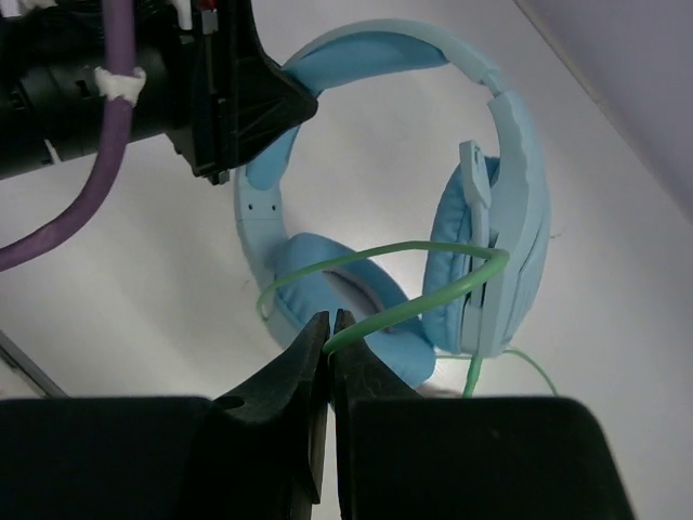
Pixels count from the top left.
- Tell me how far into the scene the point at (667, 59) sits, measured from the camera.
- ~50.7 cm
- From this vantage point, how far off is the point at (273, 257)?
- ~28.3 cm
- Estimate the camera's range to the point at (633, 85).
- ~55.3 cm
